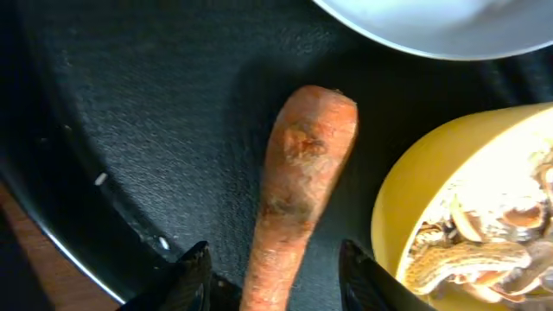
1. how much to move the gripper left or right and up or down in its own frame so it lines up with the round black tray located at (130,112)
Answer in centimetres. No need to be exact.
left by 6; up by 4
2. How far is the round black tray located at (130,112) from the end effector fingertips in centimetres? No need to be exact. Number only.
8
